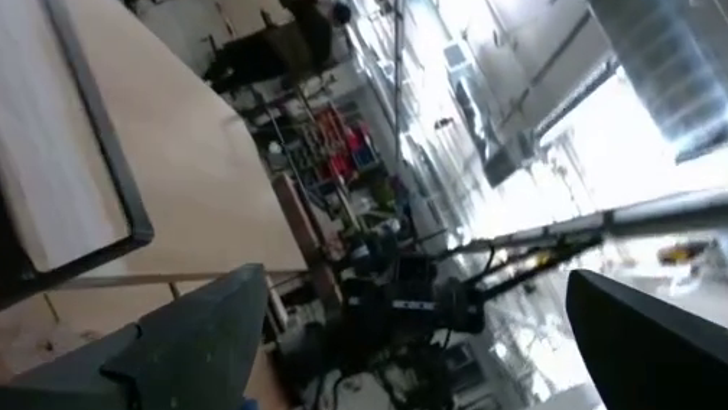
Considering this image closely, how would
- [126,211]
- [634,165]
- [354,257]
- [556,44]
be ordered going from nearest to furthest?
[126,211] < [354,257] < [634,165] < [556,44]

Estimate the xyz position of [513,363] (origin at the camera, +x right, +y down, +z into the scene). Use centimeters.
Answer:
(123.7, 130.6, 379.1)

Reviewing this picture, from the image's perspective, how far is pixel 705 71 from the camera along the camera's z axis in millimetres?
1916

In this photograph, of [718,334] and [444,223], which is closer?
[718,334]

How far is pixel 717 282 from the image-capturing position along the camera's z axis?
2516 millimetres

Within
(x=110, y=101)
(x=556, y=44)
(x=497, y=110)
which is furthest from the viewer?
(x=497, y=110)

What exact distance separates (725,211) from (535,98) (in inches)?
78.75

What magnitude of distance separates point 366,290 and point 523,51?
337.3 cm

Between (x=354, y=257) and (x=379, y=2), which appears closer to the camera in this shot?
(x=354, y=257)

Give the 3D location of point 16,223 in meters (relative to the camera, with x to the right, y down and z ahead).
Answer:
(-0.102, 0.005, 0.140)

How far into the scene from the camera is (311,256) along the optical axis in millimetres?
1815

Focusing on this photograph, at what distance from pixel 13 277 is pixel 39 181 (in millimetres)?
36

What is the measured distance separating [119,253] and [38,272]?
24 millimetres

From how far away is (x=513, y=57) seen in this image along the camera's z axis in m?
3.62

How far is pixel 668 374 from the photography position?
0.239 ft

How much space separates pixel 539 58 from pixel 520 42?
0.25m

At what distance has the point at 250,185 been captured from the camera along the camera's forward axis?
1.477ft

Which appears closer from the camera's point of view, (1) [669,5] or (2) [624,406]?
(2) [624,406]

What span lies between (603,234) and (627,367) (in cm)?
254.7

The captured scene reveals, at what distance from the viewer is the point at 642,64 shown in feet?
7.11

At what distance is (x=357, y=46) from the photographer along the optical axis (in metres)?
4.68

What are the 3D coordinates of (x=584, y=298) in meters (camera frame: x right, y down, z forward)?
(0.047, 0.020, 0.097)

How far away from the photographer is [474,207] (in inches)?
162.45
